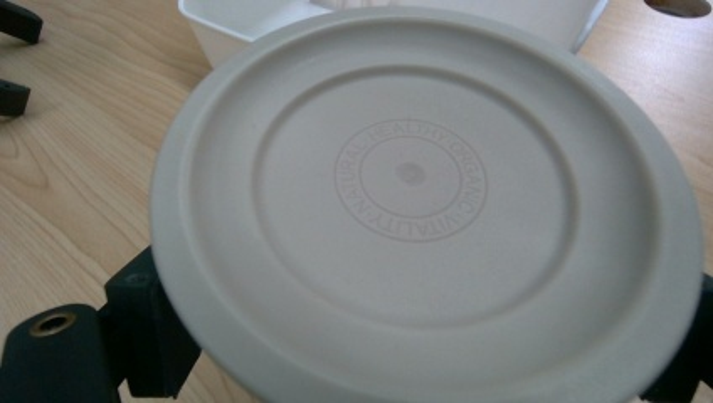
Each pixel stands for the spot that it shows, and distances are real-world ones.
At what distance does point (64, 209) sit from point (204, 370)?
12.8 centimetres

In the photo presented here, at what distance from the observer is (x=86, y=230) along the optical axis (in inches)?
7.50

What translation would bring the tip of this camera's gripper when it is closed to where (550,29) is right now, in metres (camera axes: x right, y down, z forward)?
(0.115, -0.118, 0.117)

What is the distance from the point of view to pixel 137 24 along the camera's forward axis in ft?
1.019

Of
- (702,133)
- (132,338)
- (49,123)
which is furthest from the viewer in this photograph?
(49,123)

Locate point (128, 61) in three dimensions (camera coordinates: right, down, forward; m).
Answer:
(-0.175, -0.109, 0.279)

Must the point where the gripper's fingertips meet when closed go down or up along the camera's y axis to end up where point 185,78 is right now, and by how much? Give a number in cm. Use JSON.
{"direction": "up", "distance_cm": 9.9}

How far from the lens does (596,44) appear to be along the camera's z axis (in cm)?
27.3

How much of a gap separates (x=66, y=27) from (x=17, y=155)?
0.503 feet

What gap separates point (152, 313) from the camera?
65 millimetres

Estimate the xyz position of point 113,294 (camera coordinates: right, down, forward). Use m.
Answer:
(-0.043, 0.016, 0.065)

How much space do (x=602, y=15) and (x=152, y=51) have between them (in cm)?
36.4

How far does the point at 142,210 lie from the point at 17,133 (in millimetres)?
122

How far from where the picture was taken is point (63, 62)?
0.281 metres

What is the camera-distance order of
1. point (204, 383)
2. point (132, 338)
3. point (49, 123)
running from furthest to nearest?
1. point (49, 123)
2. point (204, 383)
3. point (132, 338)

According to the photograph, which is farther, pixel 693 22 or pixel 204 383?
pixel 693 22

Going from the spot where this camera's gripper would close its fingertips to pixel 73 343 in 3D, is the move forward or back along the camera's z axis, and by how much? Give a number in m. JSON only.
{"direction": "back", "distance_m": 0.055}

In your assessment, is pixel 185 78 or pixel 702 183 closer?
pixel 702 183

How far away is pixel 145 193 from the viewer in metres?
0.203

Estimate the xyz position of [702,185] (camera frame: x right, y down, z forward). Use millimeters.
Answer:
(187, -9, 196)

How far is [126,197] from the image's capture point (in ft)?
0.665

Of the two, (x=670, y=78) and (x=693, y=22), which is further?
(x=693, y=22)

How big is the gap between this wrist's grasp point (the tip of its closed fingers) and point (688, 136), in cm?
22.2

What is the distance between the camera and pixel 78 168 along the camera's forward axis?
0.710ft

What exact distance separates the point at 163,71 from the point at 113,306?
0.839 ft

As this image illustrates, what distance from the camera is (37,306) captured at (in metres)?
0.168

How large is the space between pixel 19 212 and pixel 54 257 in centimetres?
4.4
